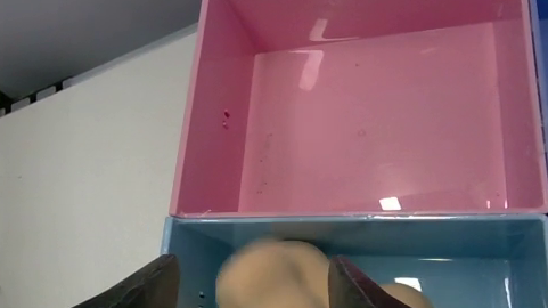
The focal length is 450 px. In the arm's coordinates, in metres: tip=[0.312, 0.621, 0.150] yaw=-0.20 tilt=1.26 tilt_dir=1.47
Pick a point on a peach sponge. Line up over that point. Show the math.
Peach sponge: at (276, 305)
Going straight down, the gripper lands at: (302, 304)
Offset right in the image ≈ -0.011 m
Offset up in the image ≈ 0.000 m
Image right, in the arm's axes = (cos(yaw), sin(yaw)) = (cos(-0.20), sin(-0.20)) = (0.980, -0.199)
Image up, in the arm's axes = (-sin(yaw), cos(yaw)) = (0.199, 0.980)
Move = offset right × image right + offset up × image up = -0.011 × (0.980, -0.199) + 0.000 × (0.199, 0.980) = (-0.011, 0.002) m
Target = tip + move = (0.312, 0.621) + (-0.011, 0.002) = (0.301, 0.623) m
Distance to move = √((-0.011)² + 0.002²) = 0.011 m
Already lined up (within 0.02 m)? 0.011 < 0.02, so yes
